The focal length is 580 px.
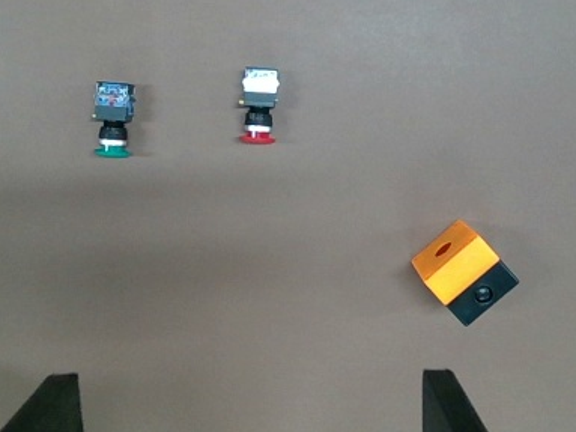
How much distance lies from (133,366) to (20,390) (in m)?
0.14

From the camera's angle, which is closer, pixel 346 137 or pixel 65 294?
pixel 346 137

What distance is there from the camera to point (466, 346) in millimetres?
679

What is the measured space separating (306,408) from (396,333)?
13.9cm

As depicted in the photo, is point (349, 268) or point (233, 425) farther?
point (233, 425)

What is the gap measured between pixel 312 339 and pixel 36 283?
320 millimetres

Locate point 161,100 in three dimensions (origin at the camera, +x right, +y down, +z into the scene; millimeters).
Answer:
(-137, -126, 622)

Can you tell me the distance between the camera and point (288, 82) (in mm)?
615

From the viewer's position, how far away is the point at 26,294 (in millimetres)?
673

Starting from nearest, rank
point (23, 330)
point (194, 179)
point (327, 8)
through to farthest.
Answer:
point (327, 8)
point (194, 179)
point (23, 330)

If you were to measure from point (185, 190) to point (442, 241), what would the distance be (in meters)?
0.28

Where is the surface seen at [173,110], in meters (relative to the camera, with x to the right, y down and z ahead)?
(-0.124, -0.114, 0.624)

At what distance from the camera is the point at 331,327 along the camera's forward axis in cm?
67.6

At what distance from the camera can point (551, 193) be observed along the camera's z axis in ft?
2.09

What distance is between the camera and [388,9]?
596mm

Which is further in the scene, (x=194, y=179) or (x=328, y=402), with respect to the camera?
(x=328, y=402)

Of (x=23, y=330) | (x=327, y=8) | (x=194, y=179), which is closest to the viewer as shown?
(x=327, y=8)

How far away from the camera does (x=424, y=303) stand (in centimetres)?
66.8

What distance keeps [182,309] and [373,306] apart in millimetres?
217

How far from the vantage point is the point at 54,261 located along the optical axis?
66.4 cm

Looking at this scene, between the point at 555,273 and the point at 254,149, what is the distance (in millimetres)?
364

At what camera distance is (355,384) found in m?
0.69

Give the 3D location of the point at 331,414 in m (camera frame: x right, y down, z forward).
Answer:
(0.051, 0.231, 0.701)
